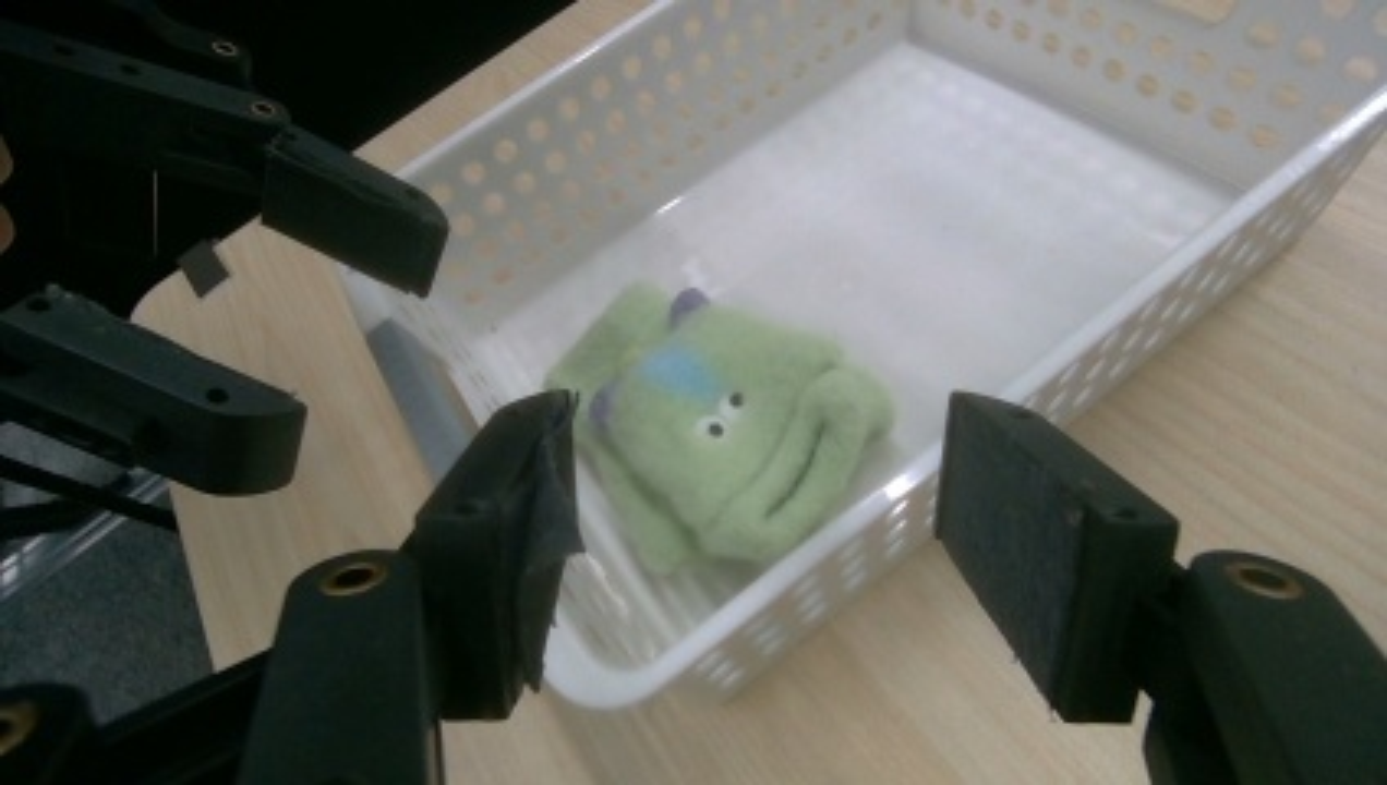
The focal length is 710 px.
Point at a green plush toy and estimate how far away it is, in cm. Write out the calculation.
Pixel: (731, 423)
Endpoints: (622, 517), (791, 330)
Span in the image = sqrt((791 - 622)^2 + (517 - 330)^2) = 252 px
Actual span: about 8.0 cm
Distance from the camera = focal length * actual span / span in the image = 710 * 8.0 / 252 = 22.5 cm
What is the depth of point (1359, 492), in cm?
20.0
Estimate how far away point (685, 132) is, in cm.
30.9
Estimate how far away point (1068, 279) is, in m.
0.257
